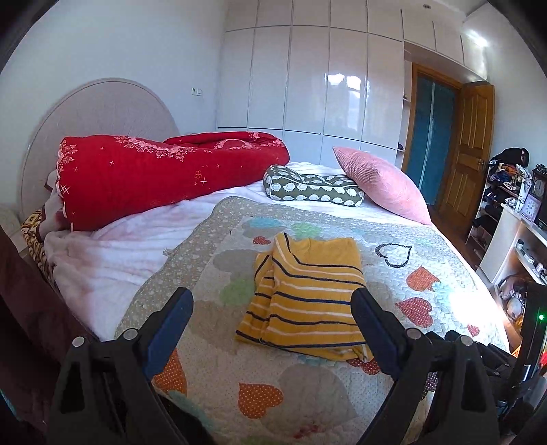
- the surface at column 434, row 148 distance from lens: 233.0 centimetres.
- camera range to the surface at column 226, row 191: 83.0 centimetres.
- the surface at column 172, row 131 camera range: 159.7 centimetres.
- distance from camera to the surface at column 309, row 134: 207.1 centimetres.
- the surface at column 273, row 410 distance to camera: 19.9 centimetres.
